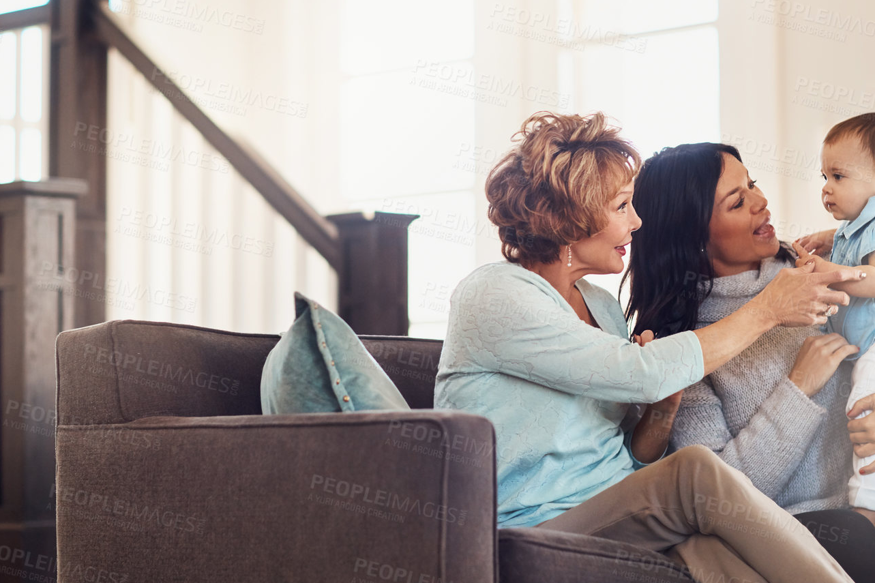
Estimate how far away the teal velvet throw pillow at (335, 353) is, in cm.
324.7
